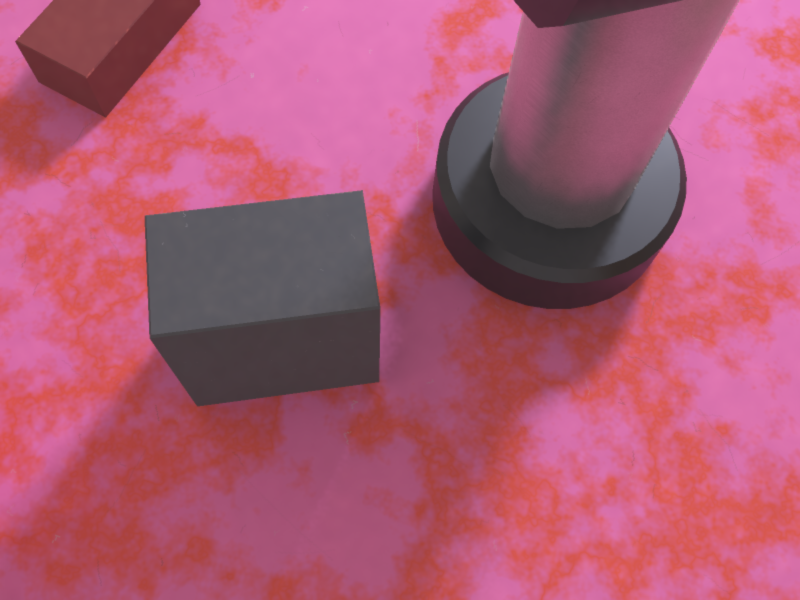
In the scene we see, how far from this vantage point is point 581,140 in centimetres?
28.1

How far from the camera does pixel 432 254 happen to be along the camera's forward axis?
0.37 m

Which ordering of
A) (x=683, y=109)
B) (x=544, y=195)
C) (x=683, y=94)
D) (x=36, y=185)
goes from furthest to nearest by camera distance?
(x=683, y=109) → (x=36, y=185) → (x=544, y=195) → (x=683, y=94)

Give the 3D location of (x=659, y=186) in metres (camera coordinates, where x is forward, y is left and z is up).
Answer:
(0.344, -0.103, 0.045)

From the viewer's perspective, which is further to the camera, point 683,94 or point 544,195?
point 544,195

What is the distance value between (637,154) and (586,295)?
0.07 meters

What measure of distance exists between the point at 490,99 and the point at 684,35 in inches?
5.17

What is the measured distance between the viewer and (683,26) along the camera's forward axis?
0.752ft

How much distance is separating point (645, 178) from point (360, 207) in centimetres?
12.7

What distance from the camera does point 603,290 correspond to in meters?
0.34

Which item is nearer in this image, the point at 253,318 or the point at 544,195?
the point at 253,318

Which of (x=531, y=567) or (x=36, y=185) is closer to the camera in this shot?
(x=531, y=567)

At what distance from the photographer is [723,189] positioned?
0.39 m

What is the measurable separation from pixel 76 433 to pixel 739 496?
256mm

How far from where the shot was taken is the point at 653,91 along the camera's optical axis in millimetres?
256

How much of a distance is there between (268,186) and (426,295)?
85 mm

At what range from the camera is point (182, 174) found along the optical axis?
380 millimetres

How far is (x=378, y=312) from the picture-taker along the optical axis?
0.904 feet

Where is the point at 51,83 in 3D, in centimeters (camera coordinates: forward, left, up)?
(38.8, 15.6, 9.7)

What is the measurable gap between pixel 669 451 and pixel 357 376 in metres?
0.12

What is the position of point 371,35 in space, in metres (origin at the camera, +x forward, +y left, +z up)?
(0.412, 0.014, 0.126)

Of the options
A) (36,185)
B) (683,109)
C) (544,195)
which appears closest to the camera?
(544,195)

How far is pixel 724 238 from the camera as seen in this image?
375mm
